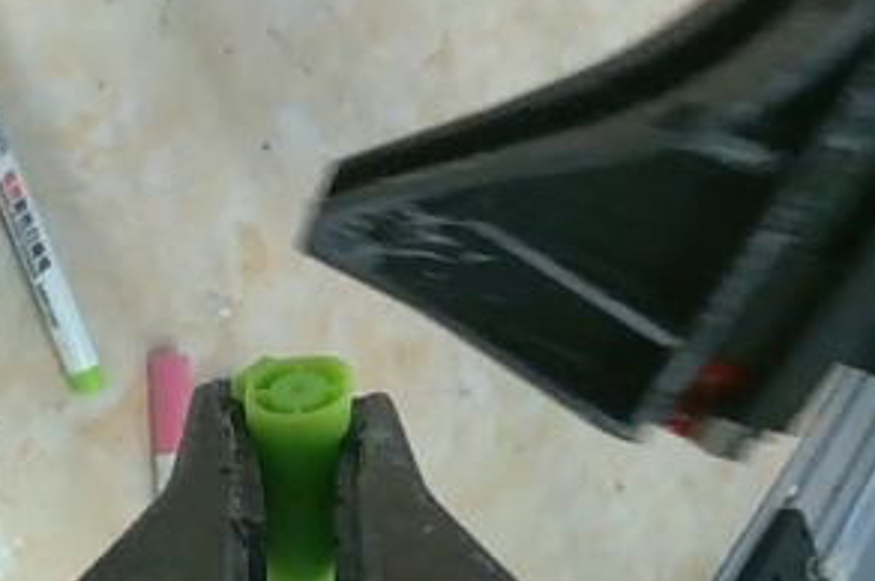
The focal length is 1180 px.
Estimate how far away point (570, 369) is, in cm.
24.1
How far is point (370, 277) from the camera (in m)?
0.246
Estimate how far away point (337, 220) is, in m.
0.243
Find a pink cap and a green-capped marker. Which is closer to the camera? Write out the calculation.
Pink cap: at (166, 372), depth: about 36.4 cm
Green-capped marker: at (295, 402), depth: about 12.5 cm
Comparison: 12.5 < 36.4
Closer: green-capped marker
